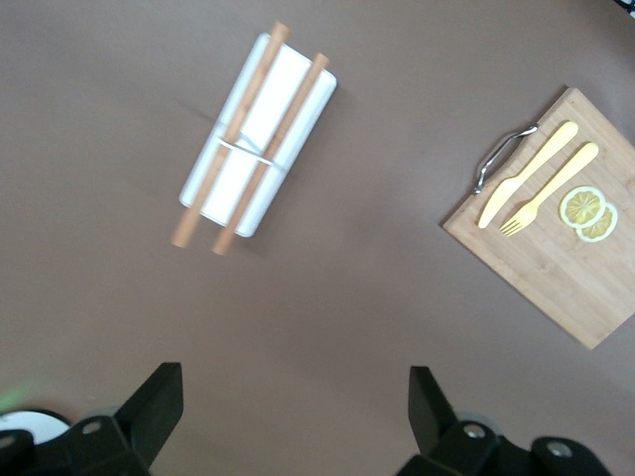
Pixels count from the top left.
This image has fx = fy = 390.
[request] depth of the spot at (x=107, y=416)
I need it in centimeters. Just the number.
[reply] 11.0
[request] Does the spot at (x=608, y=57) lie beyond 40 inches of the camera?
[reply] no
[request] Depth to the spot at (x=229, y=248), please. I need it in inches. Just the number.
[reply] 21.3
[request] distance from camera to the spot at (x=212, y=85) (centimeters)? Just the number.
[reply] 47.4
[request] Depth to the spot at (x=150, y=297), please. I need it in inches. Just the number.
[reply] 22.0
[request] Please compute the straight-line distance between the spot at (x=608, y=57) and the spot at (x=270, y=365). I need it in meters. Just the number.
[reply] 0.629
